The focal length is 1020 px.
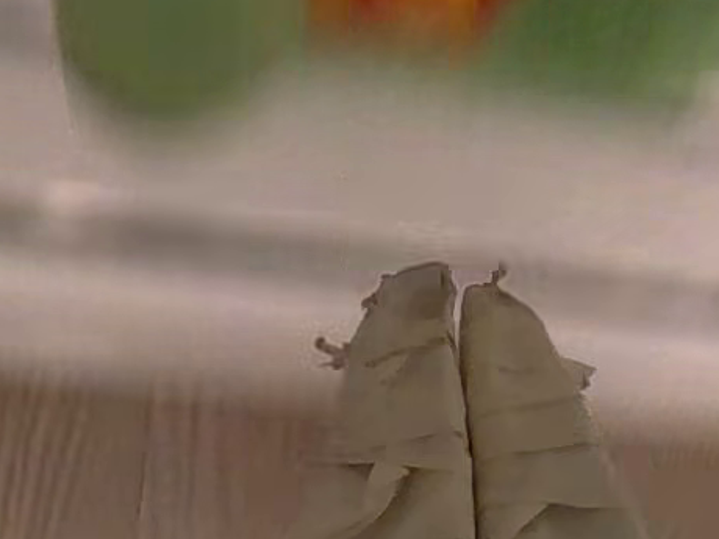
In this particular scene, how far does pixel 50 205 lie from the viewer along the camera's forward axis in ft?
0.662

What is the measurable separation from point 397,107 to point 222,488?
123 millimetres

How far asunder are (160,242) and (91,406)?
66 millimetres

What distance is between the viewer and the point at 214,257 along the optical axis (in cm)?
20.8

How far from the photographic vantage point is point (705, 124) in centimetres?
20.2

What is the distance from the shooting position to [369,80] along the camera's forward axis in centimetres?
18.7

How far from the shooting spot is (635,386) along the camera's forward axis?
0.223m

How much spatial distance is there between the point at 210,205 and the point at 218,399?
0.073 metres

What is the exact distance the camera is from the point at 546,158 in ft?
0.650

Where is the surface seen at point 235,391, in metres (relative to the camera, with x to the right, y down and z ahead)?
(-0.032, 0.032, 0.260)

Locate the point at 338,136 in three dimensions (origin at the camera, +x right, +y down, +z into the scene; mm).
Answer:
(-4, -25, 194)

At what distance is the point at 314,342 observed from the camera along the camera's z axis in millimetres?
218

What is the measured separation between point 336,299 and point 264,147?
0.037 m

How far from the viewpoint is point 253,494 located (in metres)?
0.268

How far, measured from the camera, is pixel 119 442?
25.6cm

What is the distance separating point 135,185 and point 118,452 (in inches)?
3.42

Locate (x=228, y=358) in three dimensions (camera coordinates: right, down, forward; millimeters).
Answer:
(-29, 20, 224)

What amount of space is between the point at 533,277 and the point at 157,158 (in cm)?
7.9
